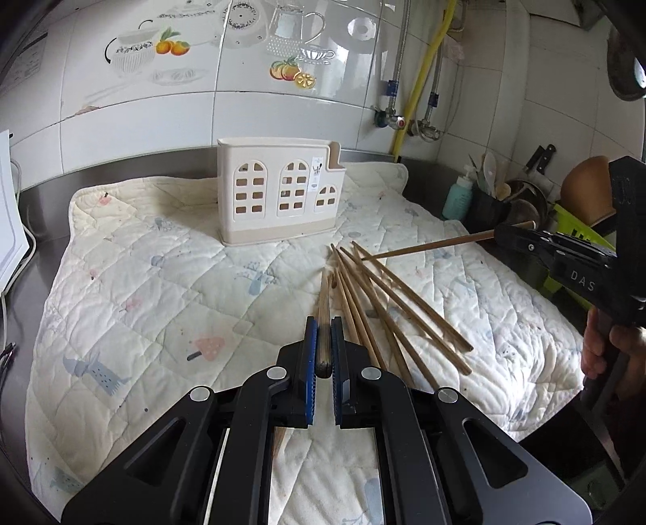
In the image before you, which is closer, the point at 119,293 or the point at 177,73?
the point at 119,293

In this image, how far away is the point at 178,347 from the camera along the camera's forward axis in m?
0.186

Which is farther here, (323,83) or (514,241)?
(323,83)

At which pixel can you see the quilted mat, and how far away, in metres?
[161,283], 0.247 metres

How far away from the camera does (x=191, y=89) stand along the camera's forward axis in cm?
31.6

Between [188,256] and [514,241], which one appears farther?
[188,256]

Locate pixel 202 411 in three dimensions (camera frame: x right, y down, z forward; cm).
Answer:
(-3.2, 4.0, 5.1)

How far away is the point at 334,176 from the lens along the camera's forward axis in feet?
1.199

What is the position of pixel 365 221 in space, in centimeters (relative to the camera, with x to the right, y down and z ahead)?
(7.8, -7.6, 47.2)

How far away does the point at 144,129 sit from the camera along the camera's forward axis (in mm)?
313

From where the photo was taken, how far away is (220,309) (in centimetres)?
23.6

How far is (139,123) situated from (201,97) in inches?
4.93

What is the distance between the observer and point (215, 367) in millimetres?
181

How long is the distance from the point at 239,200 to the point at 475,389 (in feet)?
1.160

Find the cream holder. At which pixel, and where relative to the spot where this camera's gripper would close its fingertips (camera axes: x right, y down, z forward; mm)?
(278, 194), offset (-65, -127, 197)

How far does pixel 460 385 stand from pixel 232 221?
1.104 ft

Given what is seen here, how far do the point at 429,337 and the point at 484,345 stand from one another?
0.079 m

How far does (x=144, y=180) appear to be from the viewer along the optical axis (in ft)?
1.107

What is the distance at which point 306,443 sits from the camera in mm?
144
